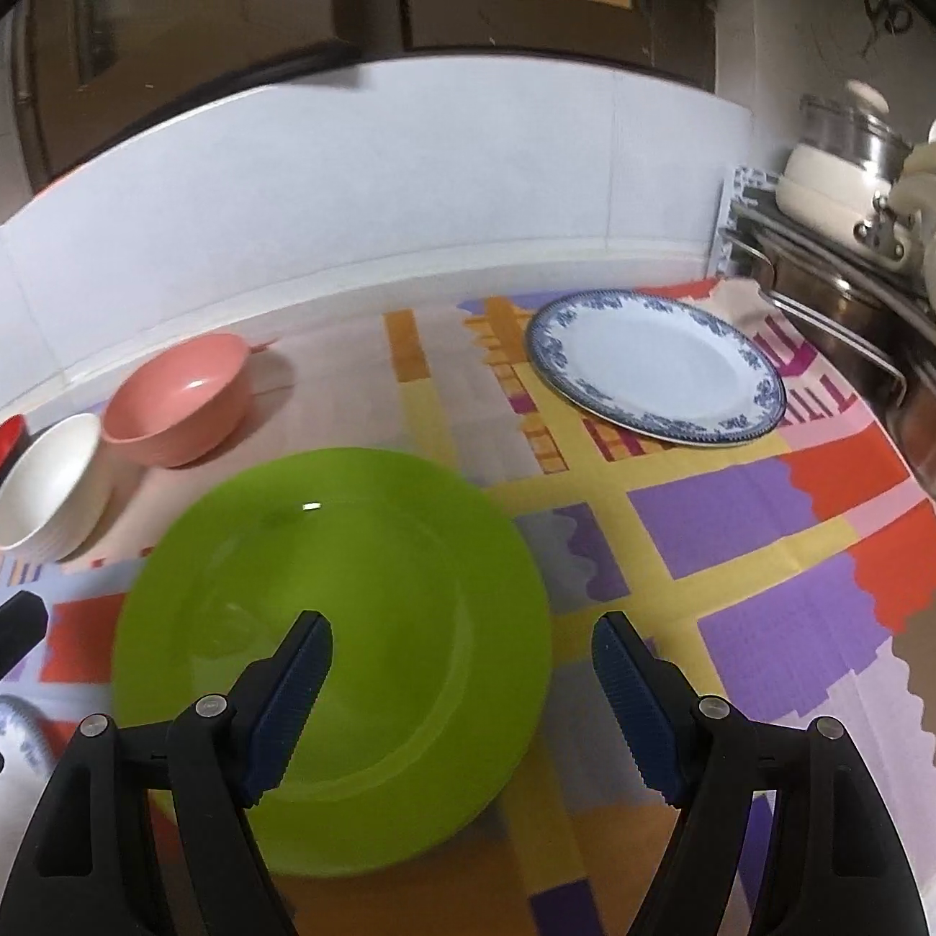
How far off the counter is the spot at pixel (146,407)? It's 28 mm up.
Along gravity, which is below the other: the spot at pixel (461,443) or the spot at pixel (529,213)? It's the spot at pixel (461,443).
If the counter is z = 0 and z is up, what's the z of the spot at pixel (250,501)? Its height is 16 mm.
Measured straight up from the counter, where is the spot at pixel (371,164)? Its height is 150 mm.
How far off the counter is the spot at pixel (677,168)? Its height is 145 mm.
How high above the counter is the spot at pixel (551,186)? Its height is 114 mm.
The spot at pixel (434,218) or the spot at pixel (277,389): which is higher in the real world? The spot at pixel (434,218) is higher.
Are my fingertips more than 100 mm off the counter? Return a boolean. false
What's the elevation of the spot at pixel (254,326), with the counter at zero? It's 30 mm up.
